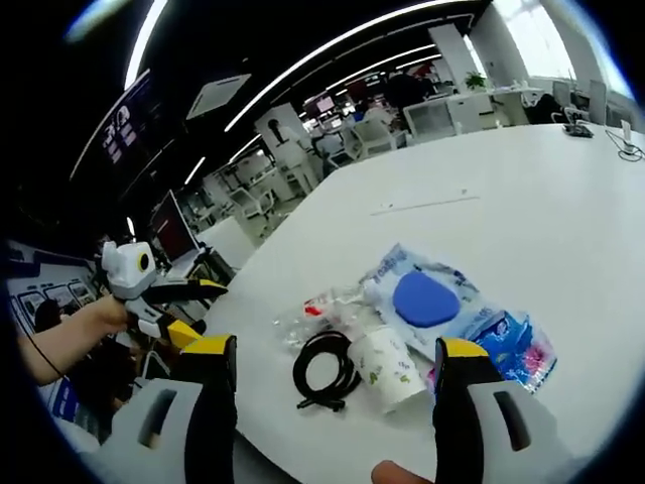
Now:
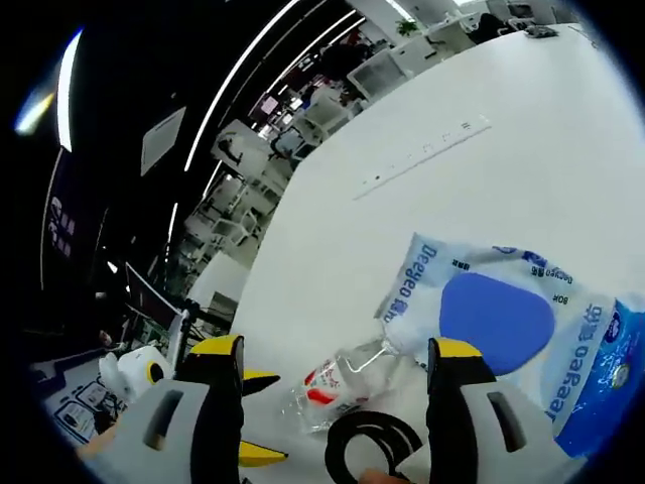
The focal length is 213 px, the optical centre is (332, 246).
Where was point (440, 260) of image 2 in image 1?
[407, 262]
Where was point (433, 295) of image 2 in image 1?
[395, 279]
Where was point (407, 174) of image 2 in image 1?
[411, 210]
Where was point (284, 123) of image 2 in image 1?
[332, 126]
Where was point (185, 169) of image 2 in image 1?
[225, 130]
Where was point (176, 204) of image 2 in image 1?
[204, 158]
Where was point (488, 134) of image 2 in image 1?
[475, 202]
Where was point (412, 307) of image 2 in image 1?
[382, 282]
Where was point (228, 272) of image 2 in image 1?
[232, 237]
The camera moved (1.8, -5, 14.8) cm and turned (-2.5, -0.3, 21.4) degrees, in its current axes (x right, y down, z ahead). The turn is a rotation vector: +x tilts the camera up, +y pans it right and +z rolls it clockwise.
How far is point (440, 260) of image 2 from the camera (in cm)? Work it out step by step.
In image 1: (407, 262)
Lens distortion: too large to triangulate
Depth: about 19.1 cm
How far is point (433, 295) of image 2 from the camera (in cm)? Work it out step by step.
In image 1: (395, 279)
Lens distortion: too large to triangulate
Depth: about 18.3 cm
